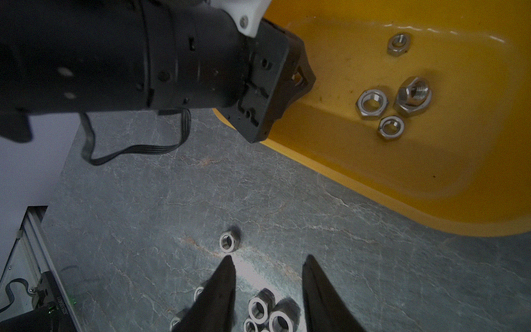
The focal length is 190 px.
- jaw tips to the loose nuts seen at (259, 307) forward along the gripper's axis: 46mm.
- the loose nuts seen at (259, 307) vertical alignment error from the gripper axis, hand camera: Down: 122mm.
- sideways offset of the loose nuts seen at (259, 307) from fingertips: Left: 8mm.
